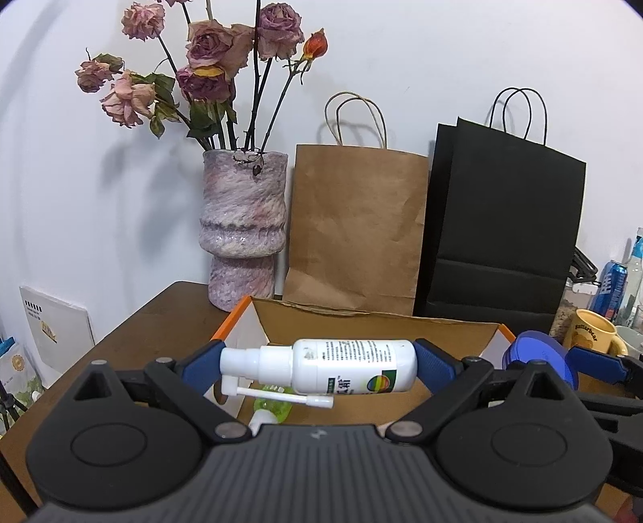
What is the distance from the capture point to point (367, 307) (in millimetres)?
448

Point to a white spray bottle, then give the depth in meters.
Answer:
(354, 371), 0.127 meters

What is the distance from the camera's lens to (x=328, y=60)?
415mm

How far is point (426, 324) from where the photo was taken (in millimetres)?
344

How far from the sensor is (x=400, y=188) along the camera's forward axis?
41.6 centimetres

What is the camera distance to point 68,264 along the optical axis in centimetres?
59.4

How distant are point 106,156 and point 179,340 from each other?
0.459 m

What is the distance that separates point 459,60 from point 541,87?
7.12 inches

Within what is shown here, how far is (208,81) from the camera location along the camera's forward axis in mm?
266

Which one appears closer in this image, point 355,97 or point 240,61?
point 240,61

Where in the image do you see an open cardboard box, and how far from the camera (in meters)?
(362, 322), 0.350 meters

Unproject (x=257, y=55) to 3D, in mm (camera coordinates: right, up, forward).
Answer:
(-71, 242, 274)

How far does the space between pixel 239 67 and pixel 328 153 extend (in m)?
0.190

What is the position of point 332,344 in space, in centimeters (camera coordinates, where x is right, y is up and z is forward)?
(0.6, -3.5, 13.7)

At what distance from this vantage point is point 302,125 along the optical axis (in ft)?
1.496

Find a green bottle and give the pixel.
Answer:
(275, 404)

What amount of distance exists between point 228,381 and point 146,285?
561mm

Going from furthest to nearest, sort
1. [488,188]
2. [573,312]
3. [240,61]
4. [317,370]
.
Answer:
[573,312], [488,188], [240,61], [317,370]

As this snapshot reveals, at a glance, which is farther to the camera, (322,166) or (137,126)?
(137,126)

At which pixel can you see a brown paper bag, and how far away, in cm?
[358, 225], 43.4 cm

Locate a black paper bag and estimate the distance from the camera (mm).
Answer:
(502, 237), 374 mm

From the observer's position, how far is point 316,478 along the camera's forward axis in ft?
0.147
